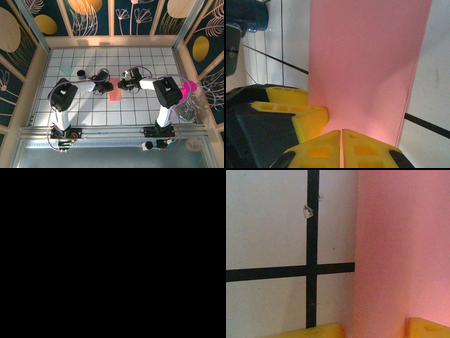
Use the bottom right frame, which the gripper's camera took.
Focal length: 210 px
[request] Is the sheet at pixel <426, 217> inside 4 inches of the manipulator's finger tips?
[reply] Yes
